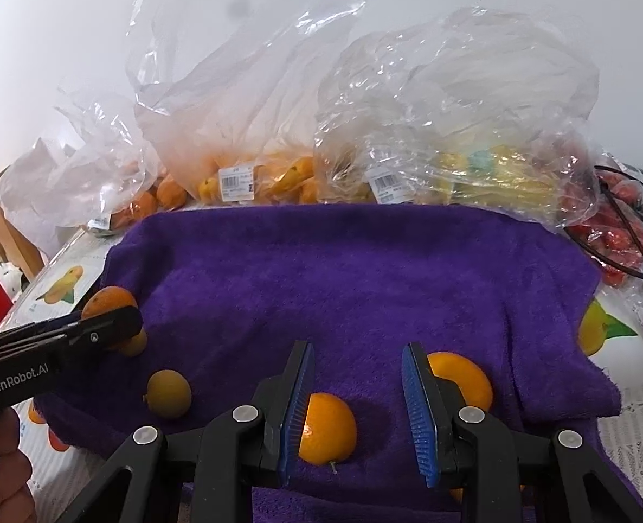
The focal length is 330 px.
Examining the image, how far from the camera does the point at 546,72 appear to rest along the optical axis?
0.113 m

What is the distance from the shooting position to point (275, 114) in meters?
0.268

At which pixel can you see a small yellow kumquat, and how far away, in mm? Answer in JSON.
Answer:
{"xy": [168, 394], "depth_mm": 157}

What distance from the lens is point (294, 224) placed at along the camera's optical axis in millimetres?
264

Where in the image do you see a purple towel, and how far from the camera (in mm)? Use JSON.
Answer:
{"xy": [362, 277], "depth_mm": 234}

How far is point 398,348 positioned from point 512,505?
0.459 feet

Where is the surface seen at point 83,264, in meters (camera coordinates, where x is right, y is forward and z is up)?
(-0.296, 0.335, -0.002)

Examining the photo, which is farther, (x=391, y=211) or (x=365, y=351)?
(x=391, y=211)

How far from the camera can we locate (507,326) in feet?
0.560

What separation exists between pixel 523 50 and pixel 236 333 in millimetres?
224

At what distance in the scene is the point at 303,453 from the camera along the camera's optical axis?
0.127 m

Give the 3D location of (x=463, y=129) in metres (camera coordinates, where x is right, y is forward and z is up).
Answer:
(0.095, 0.201, 0.091)

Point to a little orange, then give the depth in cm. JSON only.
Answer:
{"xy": [327, 429], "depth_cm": 12.7}

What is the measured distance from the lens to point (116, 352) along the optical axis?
0.212 meters

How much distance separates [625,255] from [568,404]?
15.4 cm

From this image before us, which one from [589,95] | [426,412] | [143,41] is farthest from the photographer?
[143,41]

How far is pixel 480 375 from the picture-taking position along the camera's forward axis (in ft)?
0.427

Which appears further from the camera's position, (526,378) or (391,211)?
(391,211)

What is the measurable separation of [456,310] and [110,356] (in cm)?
24.9

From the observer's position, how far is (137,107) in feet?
0.542
